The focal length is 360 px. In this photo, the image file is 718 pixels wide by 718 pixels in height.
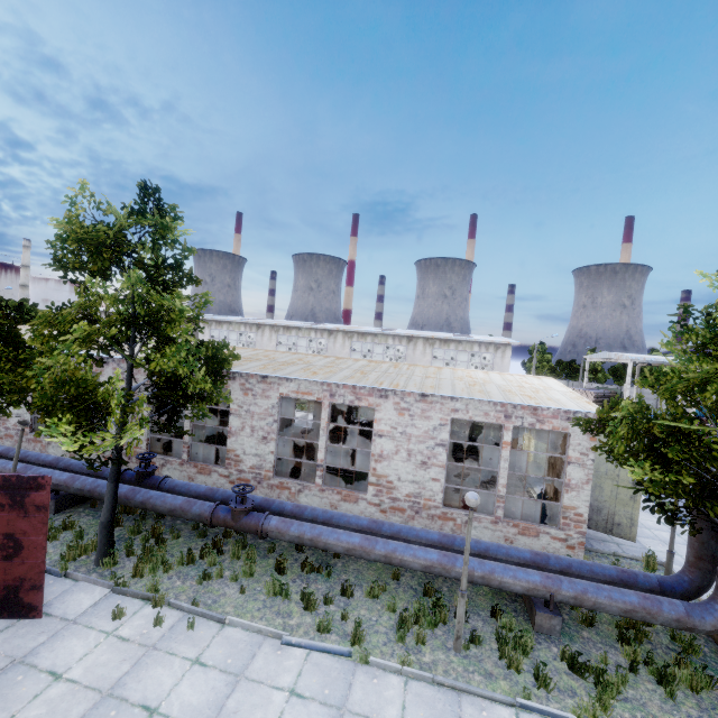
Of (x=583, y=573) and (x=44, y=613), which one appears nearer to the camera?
(x=44, y=613)

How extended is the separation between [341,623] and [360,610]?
0.63 metres

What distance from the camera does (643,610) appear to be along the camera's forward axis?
26.2ft

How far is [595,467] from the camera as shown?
549 inches

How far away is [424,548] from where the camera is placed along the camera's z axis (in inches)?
369

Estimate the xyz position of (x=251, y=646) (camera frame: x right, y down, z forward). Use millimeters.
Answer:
(-2210, 5937, 7406)

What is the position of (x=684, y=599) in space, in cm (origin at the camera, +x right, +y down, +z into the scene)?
(791, 584, 871)

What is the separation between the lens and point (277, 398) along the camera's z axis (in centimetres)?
1355

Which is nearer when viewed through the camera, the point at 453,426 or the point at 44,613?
the point at 44,613

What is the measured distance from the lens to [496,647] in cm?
795

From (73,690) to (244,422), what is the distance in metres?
8.36

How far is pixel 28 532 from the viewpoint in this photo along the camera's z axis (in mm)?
7402

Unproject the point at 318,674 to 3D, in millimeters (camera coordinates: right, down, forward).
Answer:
(-789, 6082, 6914)

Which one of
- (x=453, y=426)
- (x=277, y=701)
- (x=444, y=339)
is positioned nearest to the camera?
(x=277, y=701)

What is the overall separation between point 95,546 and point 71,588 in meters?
1.67

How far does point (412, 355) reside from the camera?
34531mm

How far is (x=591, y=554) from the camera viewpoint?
12312 mm

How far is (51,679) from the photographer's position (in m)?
6.36

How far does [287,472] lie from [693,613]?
13295mm

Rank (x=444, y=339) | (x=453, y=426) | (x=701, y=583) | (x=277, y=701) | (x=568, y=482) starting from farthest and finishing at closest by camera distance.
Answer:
(x=444, y=339) > (x=453, y=426) > (x=568, y=482) > (x=701, y=583) > (x=277, y=701)

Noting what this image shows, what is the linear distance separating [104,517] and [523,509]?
15.1 m

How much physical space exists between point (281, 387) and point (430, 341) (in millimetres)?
22944

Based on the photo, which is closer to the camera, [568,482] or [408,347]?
[568,482]
